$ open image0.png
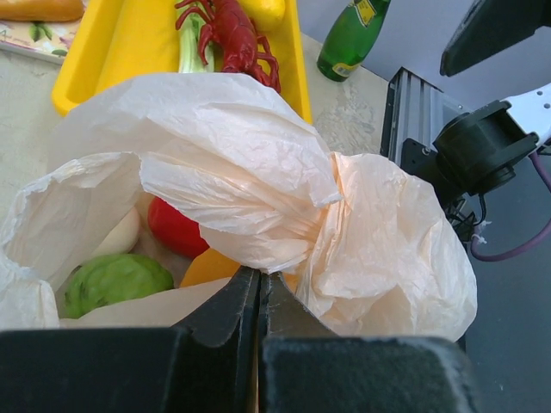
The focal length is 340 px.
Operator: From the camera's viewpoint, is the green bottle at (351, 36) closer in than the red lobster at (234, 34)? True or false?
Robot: False
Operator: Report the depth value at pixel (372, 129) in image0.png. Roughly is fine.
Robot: 525 mm
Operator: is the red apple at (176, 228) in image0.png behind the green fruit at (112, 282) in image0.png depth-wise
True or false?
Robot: True
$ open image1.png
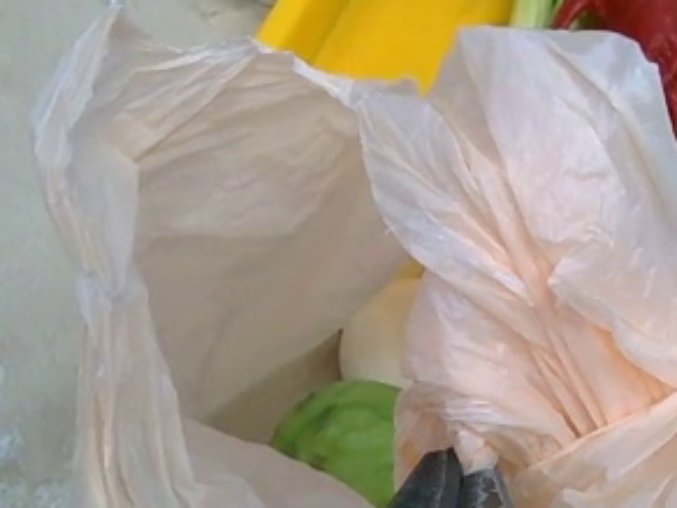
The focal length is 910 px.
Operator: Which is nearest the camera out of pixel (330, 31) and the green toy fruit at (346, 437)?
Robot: The green toy fruit at (346, 437)
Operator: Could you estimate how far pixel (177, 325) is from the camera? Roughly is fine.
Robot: 217 mm
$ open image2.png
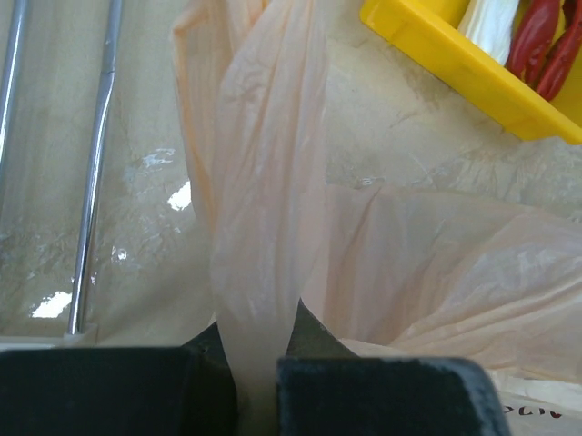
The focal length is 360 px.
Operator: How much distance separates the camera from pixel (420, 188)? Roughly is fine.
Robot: 334 mm
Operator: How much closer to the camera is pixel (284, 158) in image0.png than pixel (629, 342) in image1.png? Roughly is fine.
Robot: 25 mm
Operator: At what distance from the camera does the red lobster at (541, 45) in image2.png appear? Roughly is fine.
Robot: 326 mm
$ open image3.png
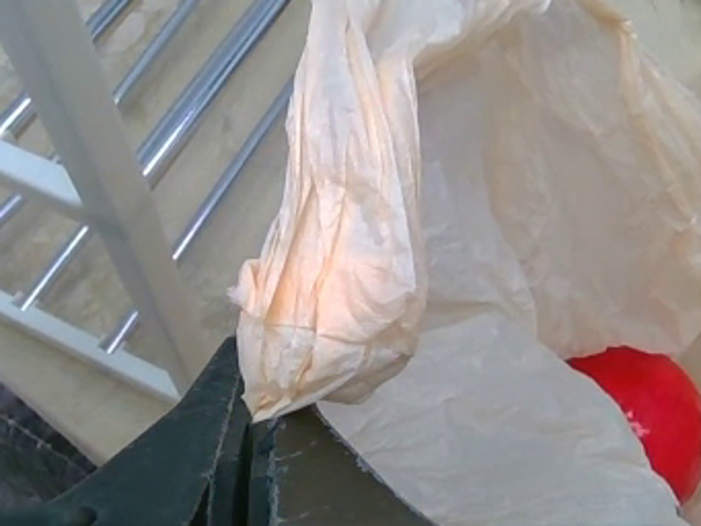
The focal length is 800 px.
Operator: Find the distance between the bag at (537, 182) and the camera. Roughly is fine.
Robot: 248 mm
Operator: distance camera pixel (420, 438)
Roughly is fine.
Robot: 181 mm
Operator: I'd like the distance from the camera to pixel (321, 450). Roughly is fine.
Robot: 95 mm
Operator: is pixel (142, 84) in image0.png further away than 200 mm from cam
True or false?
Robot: False
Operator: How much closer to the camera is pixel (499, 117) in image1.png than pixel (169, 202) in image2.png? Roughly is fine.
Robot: 131 mm
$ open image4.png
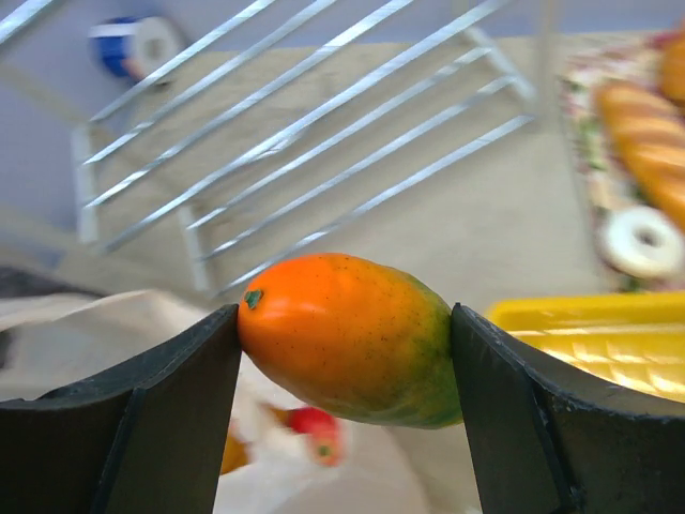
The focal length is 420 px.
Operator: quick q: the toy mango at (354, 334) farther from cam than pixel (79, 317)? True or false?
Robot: False
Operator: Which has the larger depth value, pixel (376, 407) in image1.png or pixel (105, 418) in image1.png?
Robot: Pixel (376, 407) in image1.png
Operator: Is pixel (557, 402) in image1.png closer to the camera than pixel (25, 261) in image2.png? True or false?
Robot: True
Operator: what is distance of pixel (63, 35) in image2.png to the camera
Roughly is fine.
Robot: 259 mm
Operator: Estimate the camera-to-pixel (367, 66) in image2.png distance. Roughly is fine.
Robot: 324 mm
